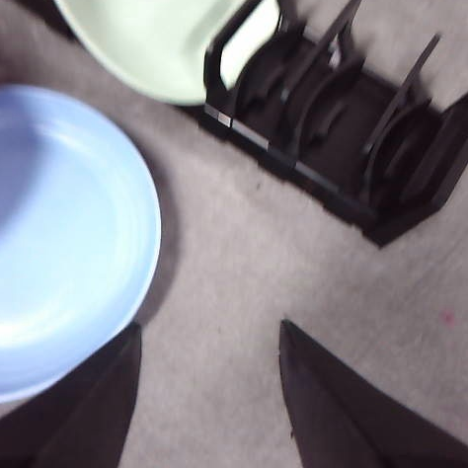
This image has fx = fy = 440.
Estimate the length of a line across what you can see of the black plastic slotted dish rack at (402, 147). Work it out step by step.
Real span ≈ 16.6 cm
Edges: (221, 30), (465, 166)
Apparent span = sqrt((465 - 221)^2 + (166 - 30)^2) = 279 px
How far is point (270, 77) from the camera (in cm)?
34.3
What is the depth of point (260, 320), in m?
0.298
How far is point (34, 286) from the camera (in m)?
0.286
